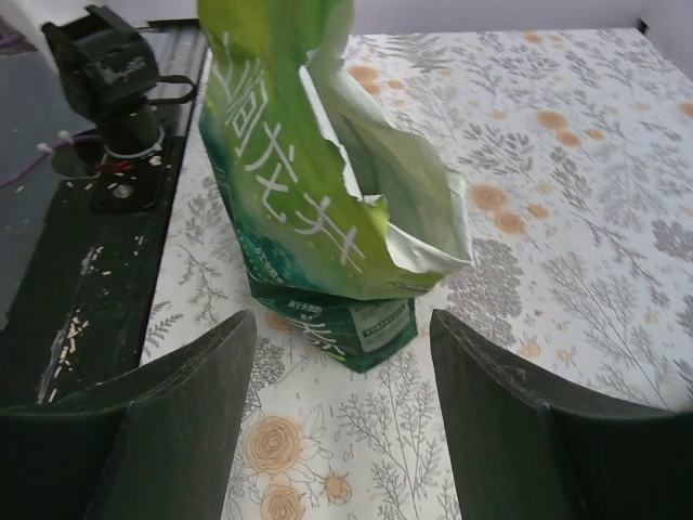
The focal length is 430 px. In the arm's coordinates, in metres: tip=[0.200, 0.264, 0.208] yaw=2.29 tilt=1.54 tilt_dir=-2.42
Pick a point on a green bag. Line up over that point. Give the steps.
Green bag: pixel (340, 203)
Going straight down, the gripper lands at: (338, 461)
Error right in the picture: about -0.002 m
Error up in the picture: about 0.052 m
Picture right, in the arm's axes = (cos(yaw), sin(yaw)) = (cos(2.29), sin(2.29)) = (-0.659, 0.752)
Picture up, in the arm's axes = (-sin(yaw), cos(yaw)) = (-0.752, -0.659)
Move = error right * picture right + error up * picture up = -0.002 * (-0.659, 0.752) + 0.052 * (-0.752, -0.659) = (-0.038, -0.036) m
New position = tip + move = (0.200, 0.264) + (-0.038, -0.036) = (0.162, 0.228) m
Length of the move = sqrt((-0.038)^2 + (-0.036)^2) = 0.052 m
Lined up before the move (within 0.02 m)? 0.052 >= 0.02, so no
